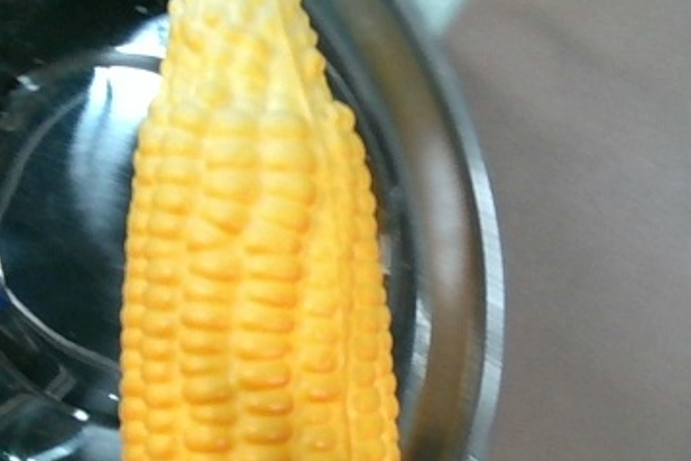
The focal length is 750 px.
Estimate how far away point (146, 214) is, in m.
0.107
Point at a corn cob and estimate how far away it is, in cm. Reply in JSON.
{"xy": [260, 425], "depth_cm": 10.6}
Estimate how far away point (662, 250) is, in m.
0.277
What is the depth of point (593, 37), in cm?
26.3
